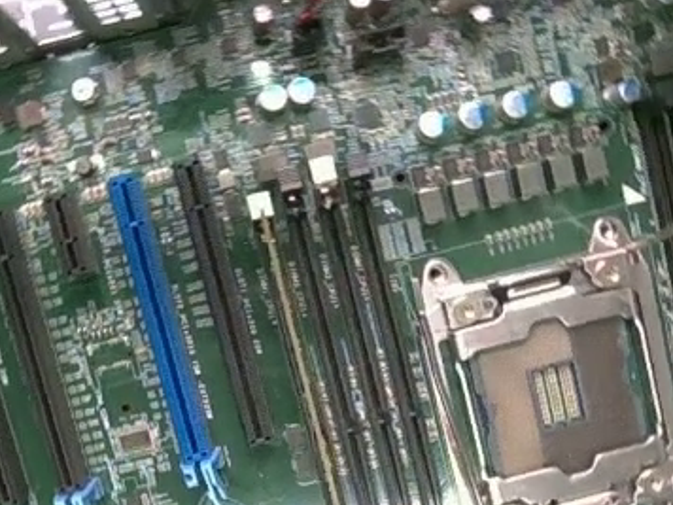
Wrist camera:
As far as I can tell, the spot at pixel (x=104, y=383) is 23.2 centimetres from the camera.
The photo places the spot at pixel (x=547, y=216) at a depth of 24.4 centimetres.
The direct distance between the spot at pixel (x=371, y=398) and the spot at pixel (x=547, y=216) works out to 8.1 centimetres.
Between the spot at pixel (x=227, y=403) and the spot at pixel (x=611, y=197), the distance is 13.9 centimetres.
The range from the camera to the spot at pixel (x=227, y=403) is 23.5 centimetres.
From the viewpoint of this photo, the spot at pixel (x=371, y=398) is 23.6 centimetres away.
